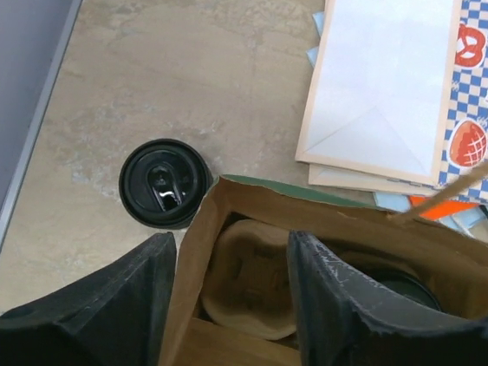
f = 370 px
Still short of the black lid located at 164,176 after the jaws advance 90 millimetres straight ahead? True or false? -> True
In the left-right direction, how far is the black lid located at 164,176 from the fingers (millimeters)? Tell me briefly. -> Around 76 millimetres to the left.
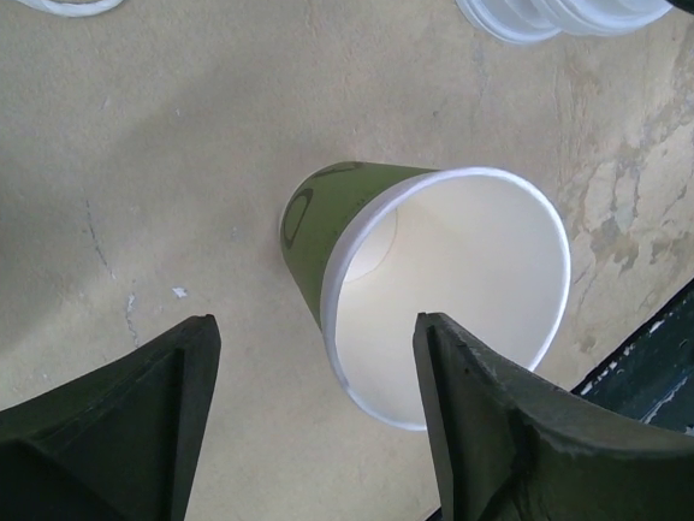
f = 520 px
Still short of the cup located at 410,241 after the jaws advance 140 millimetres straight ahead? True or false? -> False
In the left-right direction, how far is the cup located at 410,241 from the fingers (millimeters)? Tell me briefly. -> Around 41 millimetres to the right.
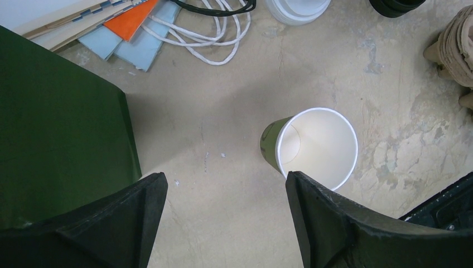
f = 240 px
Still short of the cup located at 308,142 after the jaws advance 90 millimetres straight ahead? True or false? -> True
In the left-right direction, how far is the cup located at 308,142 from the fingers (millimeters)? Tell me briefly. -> Around 103 millimetres to the right.
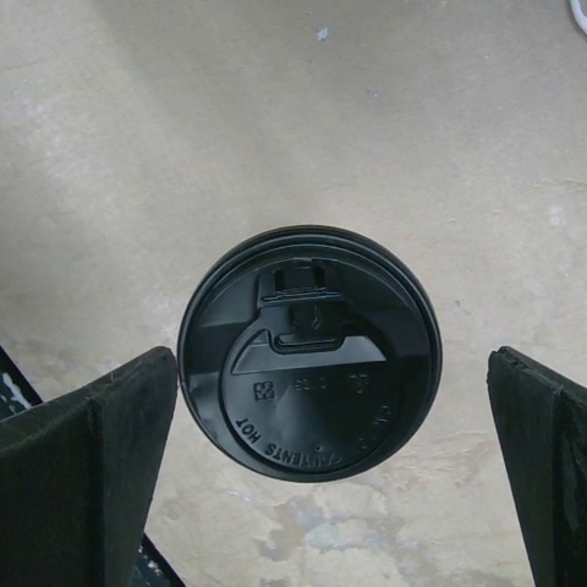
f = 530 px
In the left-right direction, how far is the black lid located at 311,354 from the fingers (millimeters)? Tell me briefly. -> Around 7 millimetres to the left.
